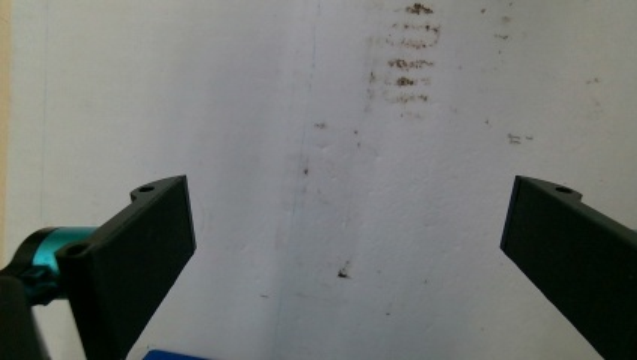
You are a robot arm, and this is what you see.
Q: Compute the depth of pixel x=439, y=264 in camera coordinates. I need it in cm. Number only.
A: 21.9
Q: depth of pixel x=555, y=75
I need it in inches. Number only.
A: 8.0
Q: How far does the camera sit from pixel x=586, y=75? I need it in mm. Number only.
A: 202
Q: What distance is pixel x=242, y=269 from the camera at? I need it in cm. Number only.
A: 22.5
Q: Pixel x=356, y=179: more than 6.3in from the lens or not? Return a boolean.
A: true
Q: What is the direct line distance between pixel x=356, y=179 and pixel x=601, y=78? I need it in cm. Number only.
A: 16.5
